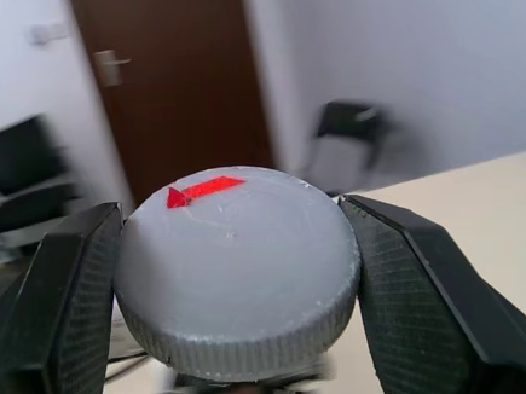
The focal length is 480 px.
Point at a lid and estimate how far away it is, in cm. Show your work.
Pixel: (237, 267)
Endpoints: (116, 273), (359, 273)
Size in pixels = 359 - 116 = 243 px
Physical size ~ 4.5 cm
Depth = focal length * physical size / size in pixels = 480 * 4.5 / 243 = 8.9 cm
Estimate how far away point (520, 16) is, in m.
0.833
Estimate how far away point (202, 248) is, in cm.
9.2
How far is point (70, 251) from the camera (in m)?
0.073
